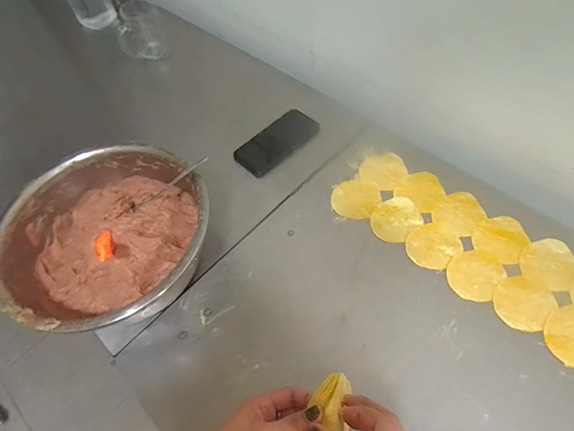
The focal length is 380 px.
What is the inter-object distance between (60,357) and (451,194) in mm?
1311

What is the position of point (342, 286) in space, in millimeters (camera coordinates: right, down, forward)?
(82, 105, 560)

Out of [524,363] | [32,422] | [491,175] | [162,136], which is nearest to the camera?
[524,363]

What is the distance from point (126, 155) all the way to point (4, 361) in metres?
1.065

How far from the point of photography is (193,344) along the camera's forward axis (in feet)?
1.719

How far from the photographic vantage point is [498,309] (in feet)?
1.712

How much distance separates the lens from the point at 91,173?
60.2 centimetres

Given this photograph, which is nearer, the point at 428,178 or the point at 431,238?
the point at 431,238

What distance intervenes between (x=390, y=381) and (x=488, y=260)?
23.5 centimetres

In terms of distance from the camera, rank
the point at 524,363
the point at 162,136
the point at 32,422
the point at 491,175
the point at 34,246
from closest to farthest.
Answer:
the point at 524,363 < the point at 34,246 < the point at 491,175 < the point at 162,136 < the point at 32,422

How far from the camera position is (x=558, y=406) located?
18.06 inches

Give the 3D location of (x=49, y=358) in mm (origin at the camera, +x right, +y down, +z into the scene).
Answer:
(-789, 474, 1255)

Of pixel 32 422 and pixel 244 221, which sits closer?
pixel 244 221

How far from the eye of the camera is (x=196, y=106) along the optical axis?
3.393ft

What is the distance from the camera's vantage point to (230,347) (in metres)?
0.516

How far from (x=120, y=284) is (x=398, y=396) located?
0.384m

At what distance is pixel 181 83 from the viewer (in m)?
0.992

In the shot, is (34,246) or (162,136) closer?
(34,246)

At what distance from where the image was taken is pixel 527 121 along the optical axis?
23.94 inches

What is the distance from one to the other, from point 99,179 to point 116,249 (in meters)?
0.173

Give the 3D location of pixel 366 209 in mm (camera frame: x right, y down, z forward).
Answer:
(132, -9, 623)

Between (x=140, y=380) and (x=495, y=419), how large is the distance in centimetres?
45.1

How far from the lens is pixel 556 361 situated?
48.2 centimetres
